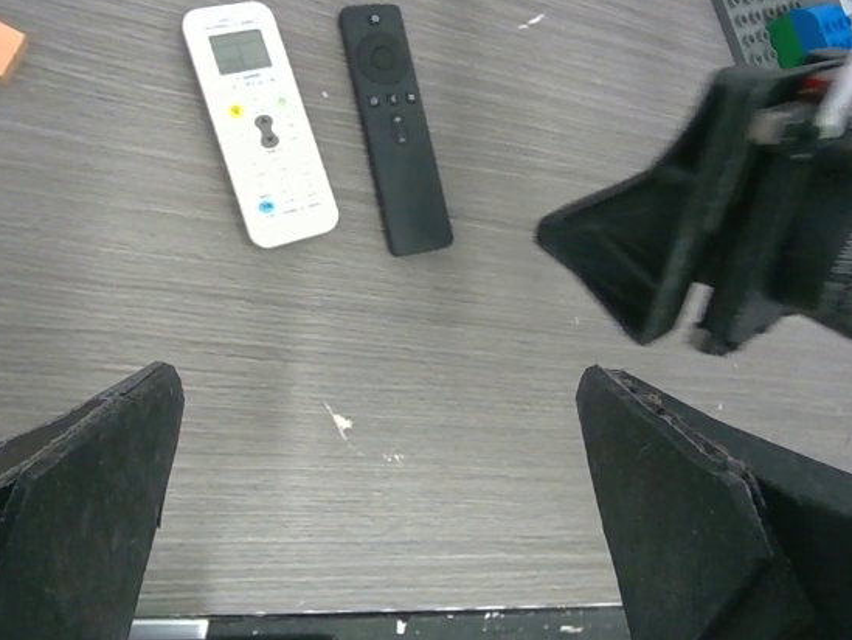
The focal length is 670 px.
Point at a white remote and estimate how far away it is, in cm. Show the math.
Pixel: (233, 39)
Opposite edges: (222, 6), (299, 240)
Apparent span = sqrt((299 - 222)**2 + (240 - 6)**2) = 246 px
Actual span ~ 13.1 cm
Distance = focal length * actual span / apparent span = 670 * 13.1 / 246 = 35.7 cm
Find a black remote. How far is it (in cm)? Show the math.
Pixel: (402, 160)
Opposite edges: (368, 6), (422, 251)
Apparent span = sqrt((422 - 368)**2 + (251 - 6)**2) = 251 px
Actual span ~ 15.0 cm
Distance = focal length * actual span / apparent span = 670 * 15.0 / 251 = 40.0 cm
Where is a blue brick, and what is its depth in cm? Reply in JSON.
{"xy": [823, 27], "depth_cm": 48.2}
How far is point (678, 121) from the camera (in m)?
0.483
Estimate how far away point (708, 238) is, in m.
0.219
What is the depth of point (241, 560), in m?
0.342
